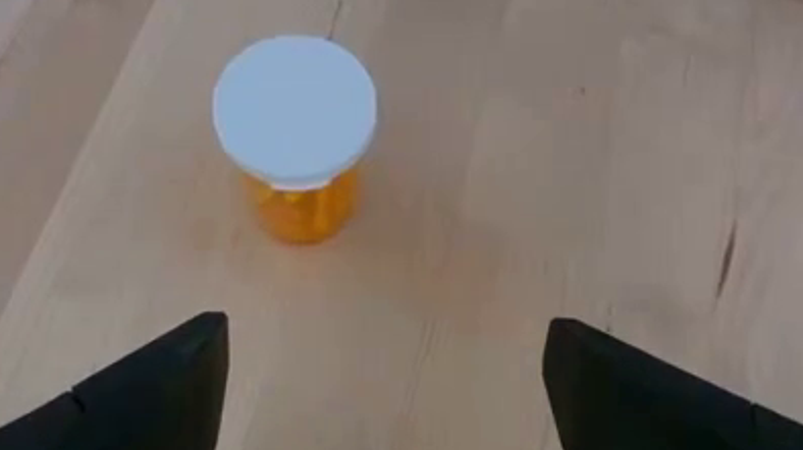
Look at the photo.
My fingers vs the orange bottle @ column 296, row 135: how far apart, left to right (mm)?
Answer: 20 millimetres left
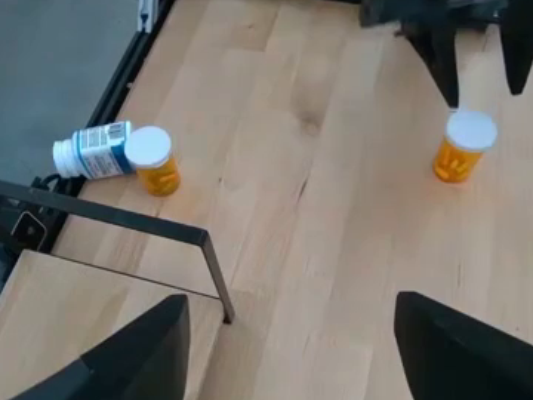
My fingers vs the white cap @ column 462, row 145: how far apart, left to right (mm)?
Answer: 181 millimetres right
